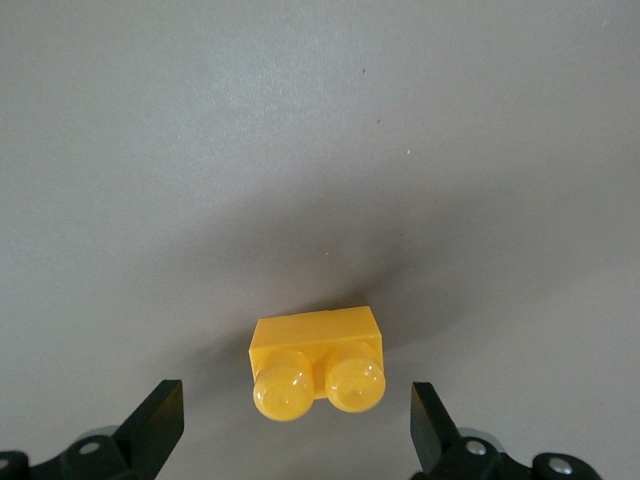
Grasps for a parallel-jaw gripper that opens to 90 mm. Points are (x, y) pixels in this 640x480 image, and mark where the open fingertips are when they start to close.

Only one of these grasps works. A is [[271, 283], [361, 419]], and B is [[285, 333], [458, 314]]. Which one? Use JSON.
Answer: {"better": "A", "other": "finger_hits_object"}

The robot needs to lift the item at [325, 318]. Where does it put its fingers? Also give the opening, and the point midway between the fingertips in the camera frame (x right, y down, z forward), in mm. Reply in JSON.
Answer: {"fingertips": [[311, 307], [322, 400]], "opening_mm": 51, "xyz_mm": [-3, 56, 194]}

